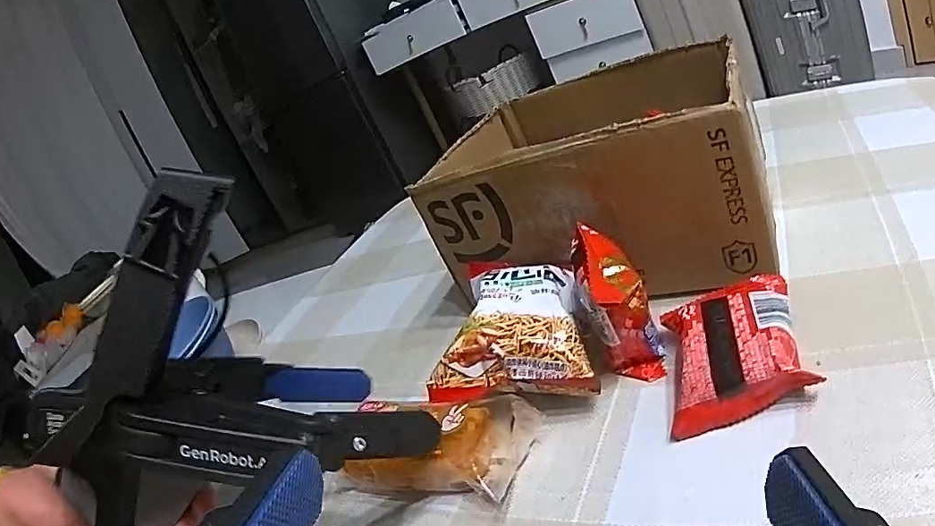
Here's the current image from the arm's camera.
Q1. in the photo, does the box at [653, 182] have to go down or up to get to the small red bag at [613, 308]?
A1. down

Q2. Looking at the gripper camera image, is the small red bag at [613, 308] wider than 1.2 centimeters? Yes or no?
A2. Yes

